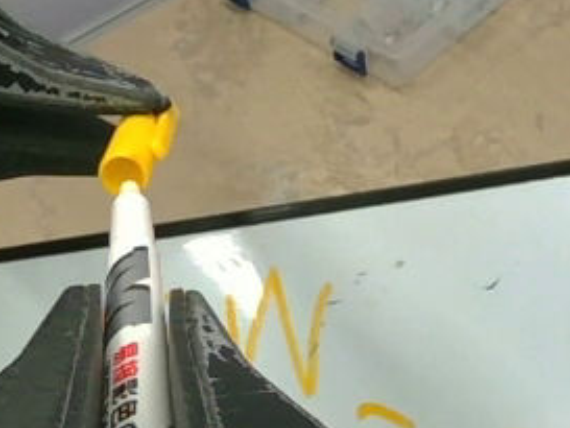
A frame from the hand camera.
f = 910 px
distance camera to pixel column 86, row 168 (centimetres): 21
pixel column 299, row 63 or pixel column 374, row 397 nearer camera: pixel column 374, row 397
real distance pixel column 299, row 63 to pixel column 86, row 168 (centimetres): 46
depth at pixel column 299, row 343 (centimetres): 32
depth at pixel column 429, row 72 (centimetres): 63
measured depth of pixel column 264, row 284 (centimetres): 33
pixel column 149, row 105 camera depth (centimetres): 21
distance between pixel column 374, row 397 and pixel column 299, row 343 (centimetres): 3
